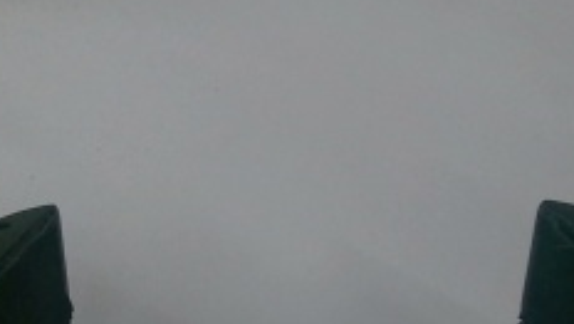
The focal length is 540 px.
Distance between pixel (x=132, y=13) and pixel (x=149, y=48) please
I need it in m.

0.022 metres

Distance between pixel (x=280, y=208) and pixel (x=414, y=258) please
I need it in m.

0.043 metres

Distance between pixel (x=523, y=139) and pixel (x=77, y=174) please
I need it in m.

0.168 metres

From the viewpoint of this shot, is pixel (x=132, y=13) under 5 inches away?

No

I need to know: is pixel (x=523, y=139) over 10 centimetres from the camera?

Yes

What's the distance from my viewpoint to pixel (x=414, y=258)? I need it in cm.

16.3 centimetres

